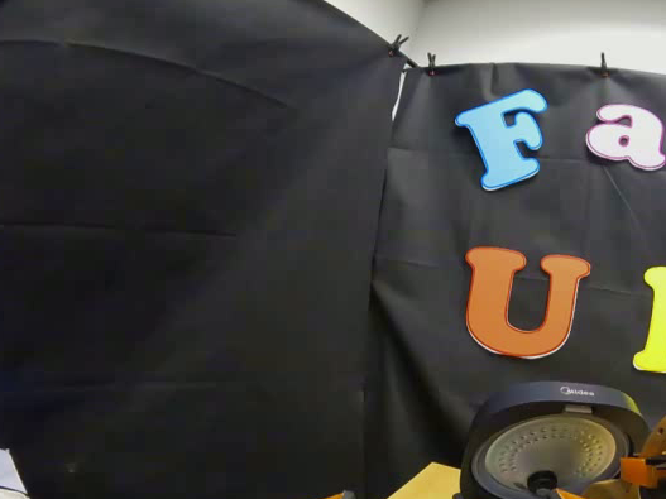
Is the point at (344, 399) out past 2 meters from the camera? (yes/no)
Answer:
no
Depth reading at the point at (450, 85)? [metres] Reply in plain English.
Answer:
It's roughly 1.123 meters from the lens.
Could you figure out which of the point at (415, 23) and the point at (316, 96) is farther away? Reply in plain English.
Answer:
Probably the point at (415, 23).
Along the viewing direction, how far away is the point at (188, 77)? [metres] Reply in plain English.
Answer:
Roughly 0.736 meters.
Tell me how far into the scene the point at (171, 176) sits, measured from the camera. [metres] Reply in plain English.
Answer:
Around 0.749 meters.
How far is the point at (450, 85) away from the point at (344, 399)? [metres] Reply in plain English.
Answer:
About 1.075 meters, straight-line.
I'd like to know the distance between the point at (188, 77) and the point at (171, 176). [metres] Reply in plain English.
Answer:
Just about 0.237 meters.
